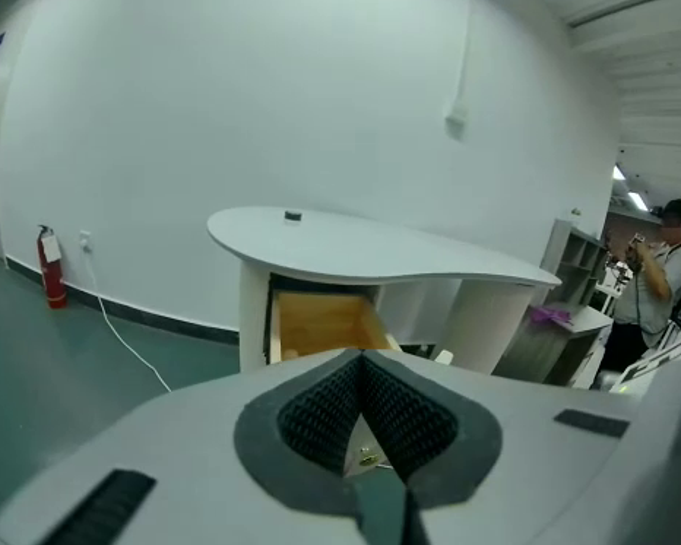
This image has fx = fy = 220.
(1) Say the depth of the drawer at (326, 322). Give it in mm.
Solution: 532mm
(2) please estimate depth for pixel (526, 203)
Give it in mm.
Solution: 978mm
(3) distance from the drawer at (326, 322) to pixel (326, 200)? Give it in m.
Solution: 0.541m
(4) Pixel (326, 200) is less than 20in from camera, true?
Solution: no
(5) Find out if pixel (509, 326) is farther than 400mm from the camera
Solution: yes
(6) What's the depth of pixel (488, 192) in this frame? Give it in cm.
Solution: 92.9cm
